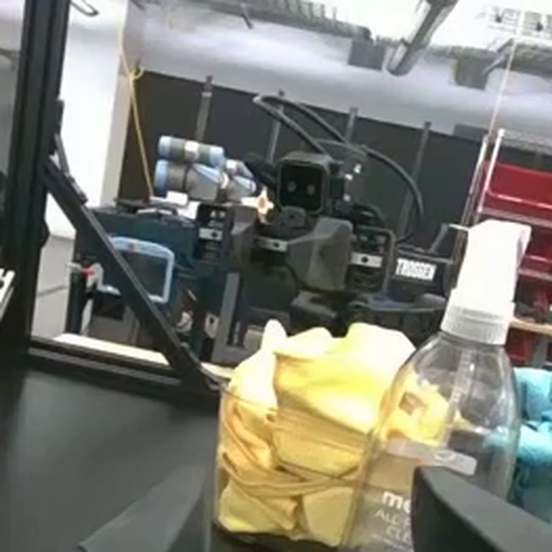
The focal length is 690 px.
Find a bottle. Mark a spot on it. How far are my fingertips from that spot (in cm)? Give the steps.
Where the fingertips would meet: at (318, 494), depth ~ 10.9 cm
Bottle: at (450, 422), depth ~ 33.2 cm
Ahead = object depth - fingertip depth = 33.2 - 10.9 = 22.3 cm
Right of the fingertips ~ 8.6 cm
Down from the fingertips ~ 0.3 cm
Distance = sqrt(ahead**2 + right**2 + down**2) = sqrt(22.3**2 + 8.6**2 + 0.3**2) = 23.9 cm
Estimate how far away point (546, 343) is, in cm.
300.2
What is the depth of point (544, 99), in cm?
460.5
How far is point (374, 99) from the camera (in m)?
4.652
